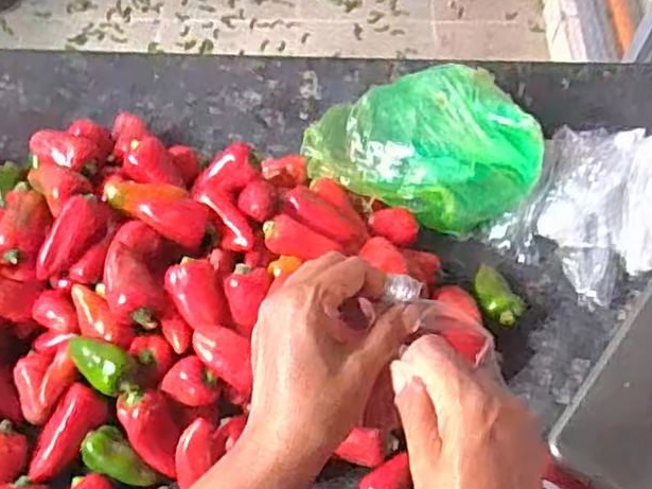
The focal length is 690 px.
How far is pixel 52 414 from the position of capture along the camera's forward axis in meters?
0.65

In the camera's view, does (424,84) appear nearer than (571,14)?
Yes

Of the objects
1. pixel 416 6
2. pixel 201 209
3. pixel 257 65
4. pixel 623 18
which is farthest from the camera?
pixel 416 6

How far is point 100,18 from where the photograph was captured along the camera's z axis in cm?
200.7

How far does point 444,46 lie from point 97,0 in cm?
102.0

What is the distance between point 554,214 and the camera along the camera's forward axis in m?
0.77

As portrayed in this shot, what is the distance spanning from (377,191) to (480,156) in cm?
11.3

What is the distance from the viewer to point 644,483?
0.55 metres

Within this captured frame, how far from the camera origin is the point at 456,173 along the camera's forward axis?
732 mm

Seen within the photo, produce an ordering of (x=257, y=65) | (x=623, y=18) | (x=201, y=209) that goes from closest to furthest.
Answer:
(x=201, y=209), (x=257, y=65), (x=623, y=18)

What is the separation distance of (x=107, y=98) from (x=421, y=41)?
1.23 m

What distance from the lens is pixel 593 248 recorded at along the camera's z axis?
29.44 inches

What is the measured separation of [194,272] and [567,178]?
1.384 ft

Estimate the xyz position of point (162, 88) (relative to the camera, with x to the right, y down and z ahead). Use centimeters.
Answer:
(-21.6, -20.5, 90.6)

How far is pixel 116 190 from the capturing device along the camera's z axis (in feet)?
2.34

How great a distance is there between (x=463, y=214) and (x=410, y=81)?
166mm

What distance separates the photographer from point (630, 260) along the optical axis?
721 mm

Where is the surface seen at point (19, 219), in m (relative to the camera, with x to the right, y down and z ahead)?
(-0.311, -0.026, 0.680)

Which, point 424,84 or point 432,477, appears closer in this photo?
point 432,477

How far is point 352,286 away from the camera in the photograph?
38.3 cm

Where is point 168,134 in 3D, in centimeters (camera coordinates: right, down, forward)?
(-19.7, -13.6, 84.9)

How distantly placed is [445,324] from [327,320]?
95mm

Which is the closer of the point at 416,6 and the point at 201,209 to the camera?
the point at 201,209
